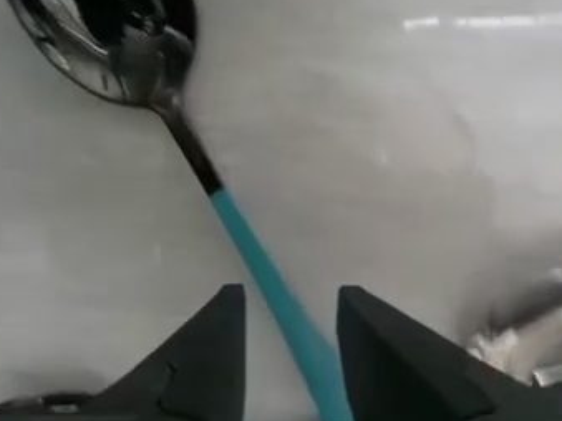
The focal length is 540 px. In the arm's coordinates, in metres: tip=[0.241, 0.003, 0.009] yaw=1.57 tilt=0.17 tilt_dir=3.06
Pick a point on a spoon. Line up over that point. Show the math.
Spoon: pixel (257, 259)
Where the gripper would land: (284, 270)
Error right in the picture ≈ -0.006 m
Error up in the picture ≈ 0.003 m
Picture right, in the arm's axes = (cos(yaw), sin(yaw)) = (cos(1.57), sin(1.57)) = (0.001, 1.000)
Picture up, in the arm's axes = (-sin(yaw), cos(yaw)) = (-1.000, 0.001)
Move = error right × picture right + error up × picture up = -0.006 × (0.001, 1.000) + 0.003 × (-1.000, 0.001) = (-0.003, -0.006) m
Target = tip + move = (0.241, 0.003) + (-0.003, -0.006) = (0.238, -0.003) m
Distance to move = √((-0.003)² + (-0.006)²) = 0.007 m
Already lined up (within 0.02 m)? 0.007 < 0.02, so yes
